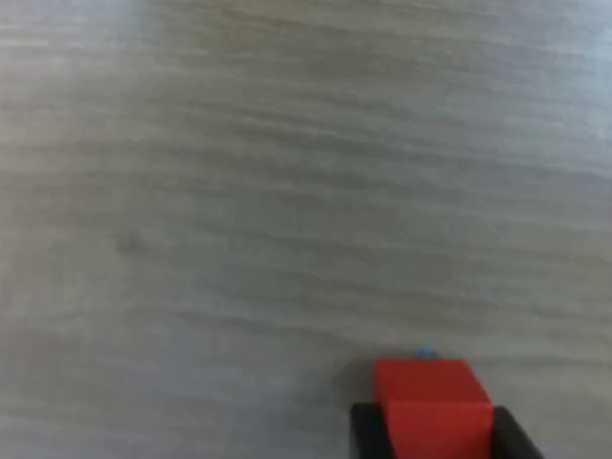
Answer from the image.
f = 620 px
### is pixel column 359, row 418 closer than 0.08 m to the camera
no

### Pixel column 299, row 89 and pixel column 165, row 339: distance (m)?
0.078 m

### pixel column 165, row 339 further than 0.3 m from cam
no

### Judge whether pixel column 299, row 89 lies more than 0.08 m away from the camera.
yes

